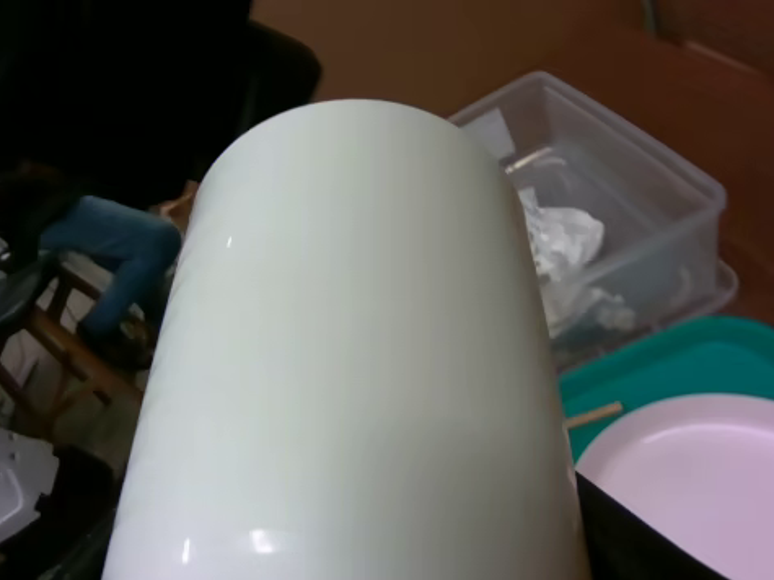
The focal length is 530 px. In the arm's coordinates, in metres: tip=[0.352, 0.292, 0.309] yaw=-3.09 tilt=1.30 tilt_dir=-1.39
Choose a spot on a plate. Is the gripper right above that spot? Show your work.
Plate: at (742, 474)
Spot straight below the gripper: (347, 484)
Offset right in the image ≈ 0.126 m
Offset up in the image ≈ 0.122 m
Image right, in the arm's axes = (cos(yaw), sin(yaw)) = (cos(-3.09), sin(-3.09)) = (-0.999, -0.052)
Image up, in the arm's axes = (-sin(yaw), cos(yaw)) = (0.052, -0.999)
Move = offset right × image right + offset up × image up = 0.126 × (-0.999, -0.052) + 0.122 × (0.052, -0.999) = (-0.120, -0.128) m
New position = tip + move = (0.352, 0.292) + (-0.120, -0.128) = (0.232, 0.164) m
Length of the move = √((-0.120)² + (-0.128)²) = 0.175 m
Lined up (within 0.02 m)? 0.175 ≥ 0.02, so no
